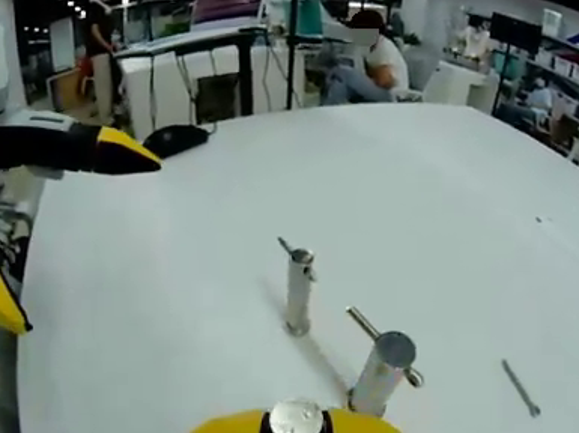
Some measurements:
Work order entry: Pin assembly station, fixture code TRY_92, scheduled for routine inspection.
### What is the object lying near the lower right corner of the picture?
It is a thin metal pin.

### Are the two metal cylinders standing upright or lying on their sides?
Both metal cylinders are standing upright.

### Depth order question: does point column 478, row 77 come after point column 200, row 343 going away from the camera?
Yes

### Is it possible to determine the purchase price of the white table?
No, the purchase price of the table cannot be determined from the photograph.

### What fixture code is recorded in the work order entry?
TRY_92

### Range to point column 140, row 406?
Around 15.0 cm

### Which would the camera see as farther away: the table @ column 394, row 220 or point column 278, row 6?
Point column 278, row 6

